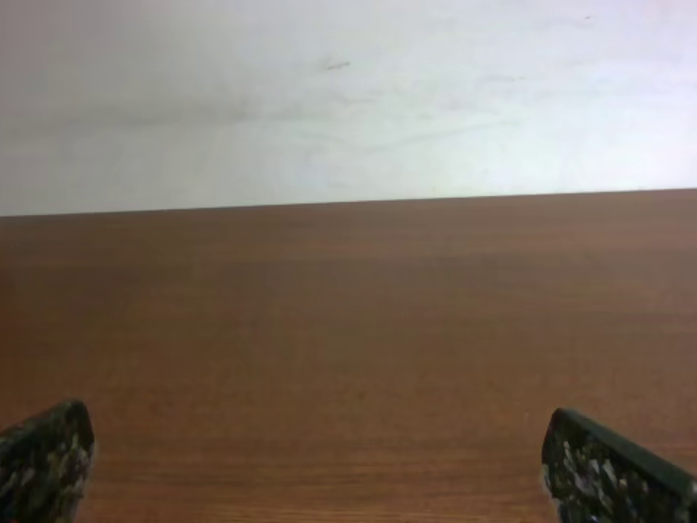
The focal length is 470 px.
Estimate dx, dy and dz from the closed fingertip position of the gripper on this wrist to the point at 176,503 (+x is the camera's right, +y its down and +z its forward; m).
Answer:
(-0.094, 0.105, 0.170)

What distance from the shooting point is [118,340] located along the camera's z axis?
398 millimetres

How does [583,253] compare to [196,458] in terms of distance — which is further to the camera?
[583,253]

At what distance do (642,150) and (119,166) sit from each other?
66.1 cm

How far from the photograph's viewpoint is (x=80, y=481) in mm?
88

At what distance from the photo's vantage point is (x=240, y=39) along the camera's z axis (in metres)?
0.533

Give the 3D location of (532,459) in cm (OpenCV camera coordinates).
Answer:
(10.8, 11.7, 28.1)

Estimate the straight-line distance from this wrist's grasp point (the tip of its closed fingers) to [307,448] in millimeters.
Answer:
218

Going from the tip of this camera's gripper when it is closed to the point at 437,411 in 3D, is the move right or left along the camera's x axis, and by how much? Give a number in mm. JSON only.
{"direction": "right", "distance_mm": 64}

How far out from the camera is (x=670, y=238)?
19.55 inches

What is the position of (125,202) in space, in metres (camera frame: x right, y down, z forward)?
(-0.310, -0.082, 0.639)

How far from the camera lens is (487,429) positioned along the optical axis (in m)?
0.302

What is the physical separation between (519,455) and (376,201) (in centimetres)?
39.9

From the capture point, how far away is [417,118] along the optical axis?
572 millimetres

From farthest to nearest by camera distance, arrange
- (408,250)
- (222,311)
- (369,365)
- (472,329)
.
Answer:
(408,250), (222,311), (472,329), (369,365)

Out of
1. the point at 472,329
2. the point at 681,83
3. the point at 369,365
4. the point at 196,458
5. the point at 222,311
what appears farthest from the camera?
the point at 681,83

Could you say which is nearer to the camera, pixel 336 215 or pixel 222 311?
pixel 222 311

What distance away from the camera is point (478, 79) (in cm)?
54.7

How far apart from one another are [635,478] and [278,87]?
1.828 ft

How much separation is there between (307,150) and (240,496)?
0.428 metres

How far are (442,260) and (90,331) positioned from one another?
34.0 cm

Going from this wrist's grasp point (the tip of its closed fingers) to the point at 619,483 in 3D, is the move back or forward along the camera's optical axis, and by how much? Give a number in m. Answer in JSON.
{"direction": "back", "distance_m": 0.019}

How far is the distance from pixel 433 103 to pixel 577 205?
0.696 feet

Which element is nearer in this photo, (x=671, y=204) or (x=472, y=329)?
(x=472, y=329)

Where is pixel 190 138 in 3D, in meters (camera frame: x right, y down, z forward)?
(-0.201, -0.157, 0.592)

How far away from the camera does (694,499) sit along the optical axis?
0.208ft

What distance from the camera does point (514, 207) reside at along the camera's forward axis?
1.917 feet
